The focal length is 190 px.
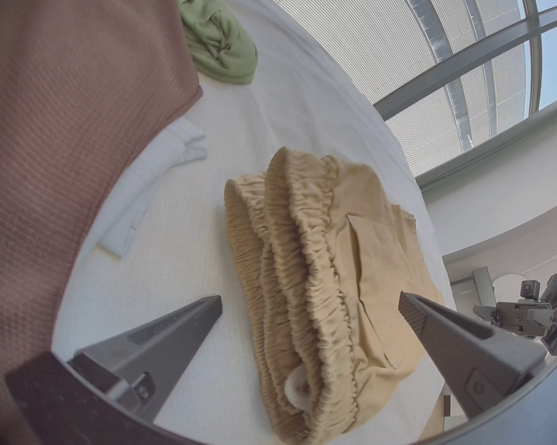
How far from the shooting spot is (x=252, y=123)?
156mm

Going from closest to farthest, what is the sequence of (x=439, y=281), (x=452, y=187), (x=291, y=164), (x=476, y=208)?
(x=291, y=164), (x=439, y=281), (x=476, y=208), (x=452, y=187)

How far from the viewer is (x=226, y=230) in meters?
0.111

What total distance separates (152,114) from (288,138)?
13.4 centimetres

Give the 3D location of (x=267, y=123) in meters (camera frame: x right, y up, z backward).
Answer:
(-0.012, 0.095, -0.171)

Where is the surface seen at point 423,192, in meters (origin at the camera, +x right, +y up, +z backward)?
(1.564, 0.302, -1.673)

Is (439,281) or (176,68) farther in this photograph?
(439,281)

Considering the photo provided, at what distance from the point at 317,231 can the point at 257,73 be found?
8.59 inches

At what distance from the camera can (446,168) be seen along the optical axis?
140.3 cm

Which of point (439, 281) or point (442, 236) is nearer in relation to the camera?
point (439, 281)

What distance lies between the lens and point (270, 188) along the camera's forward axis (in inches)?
3.40

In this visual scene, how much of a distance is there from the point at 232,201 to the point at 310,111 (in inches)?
8.38

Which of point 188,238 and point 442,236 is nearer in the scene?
point 188,238

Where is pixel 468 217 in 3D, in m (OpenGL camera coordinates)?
(1.841, 0.003, -1.309)

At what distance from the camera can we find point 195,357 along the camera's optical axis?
7.3cm

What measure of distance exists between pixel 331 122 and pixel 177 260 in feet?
0.979

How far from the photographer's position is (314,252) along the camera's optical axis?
78 mm

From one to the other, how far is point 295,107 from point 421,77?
1482 mm

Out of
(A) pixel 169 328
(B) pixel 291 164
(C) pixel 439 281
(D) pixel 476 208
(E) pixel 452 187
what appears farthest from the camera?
(E) pixel 452 187

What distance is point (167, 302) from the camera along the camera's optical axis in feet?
0.257

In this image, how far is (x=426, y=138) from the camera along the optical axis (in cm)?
128.2

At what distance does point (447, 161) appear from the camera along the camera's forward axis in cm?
142.3

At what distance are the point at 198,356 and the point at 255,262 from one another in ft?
0.173
